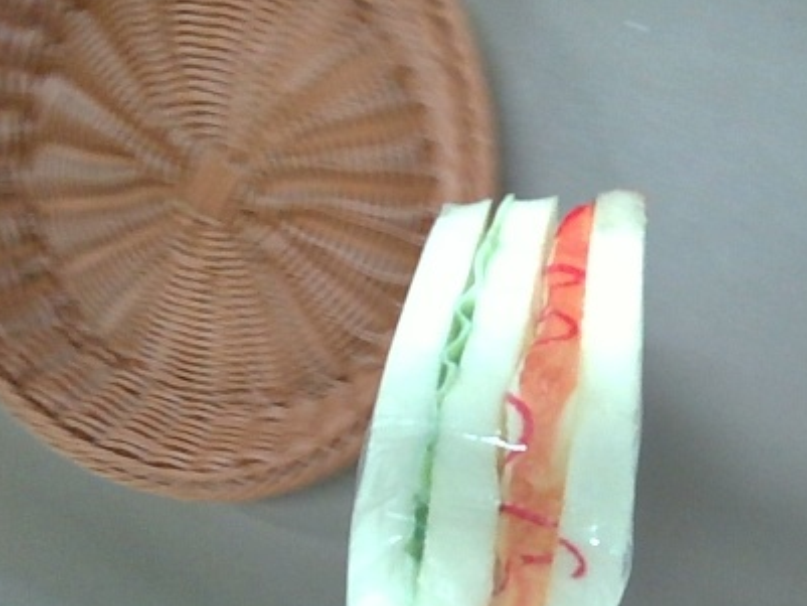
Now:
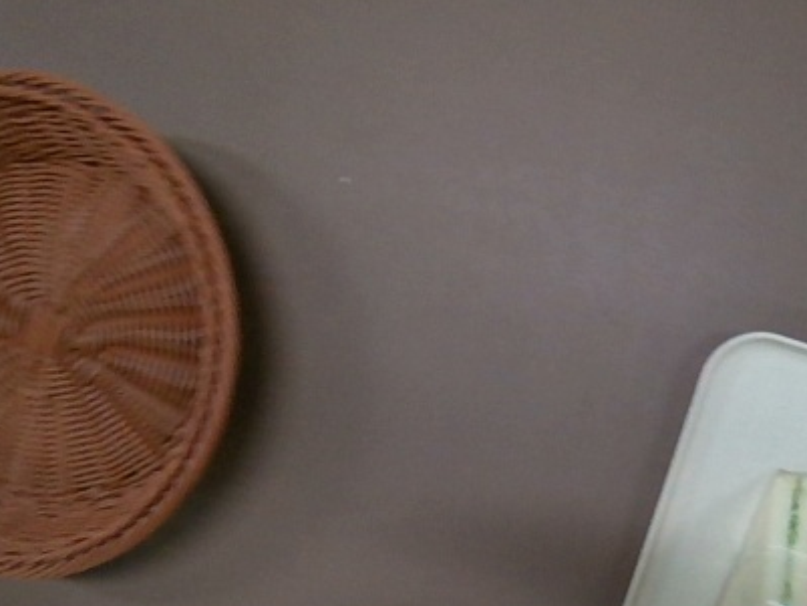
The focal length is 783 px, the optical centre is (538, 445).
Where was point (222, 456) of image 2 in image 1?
hidden
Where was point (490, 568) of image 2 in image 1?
[738, 557]
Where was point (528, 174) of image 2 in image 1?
out of view
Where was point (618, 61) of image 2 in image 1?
out of view
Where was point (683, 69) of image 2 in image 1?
out of view
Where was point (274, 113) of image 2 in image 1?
out of view
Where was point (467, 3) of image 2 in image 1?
out of view
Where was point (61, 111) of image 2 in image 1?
out of view
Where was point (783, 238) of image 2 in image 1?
out of view
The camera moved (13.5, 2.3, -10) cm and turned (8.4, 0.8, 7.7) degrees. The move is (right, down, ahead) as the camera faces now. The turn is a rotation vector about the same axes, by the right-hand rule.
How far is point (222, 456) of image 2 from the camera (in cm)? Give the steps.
Same point in image 1: hidden, so can't triangulate
Depth by eye ≈ 49.4 cm
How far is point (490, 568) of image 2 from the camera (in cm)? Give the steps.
Same point in image 1: (738, 557)
Lens distortion: small
Corrected for the turn = (738, 557) rotated by (-8.4, -0.8, -7.7) degrees = (754, 648)
Shift in x = 754 − 490 = 264 px
Pixels from centre = 754 − 538 = 216 px
Depth = (focal length × move right − pixels from centre × move ahead) ÷ shift = (783 × 13.5 − 216 × (-10)) ÷ 264 = (10570.5 − (-2160)) ÷ 264 = 12730.5 ÷ 264 = 48.2 cm
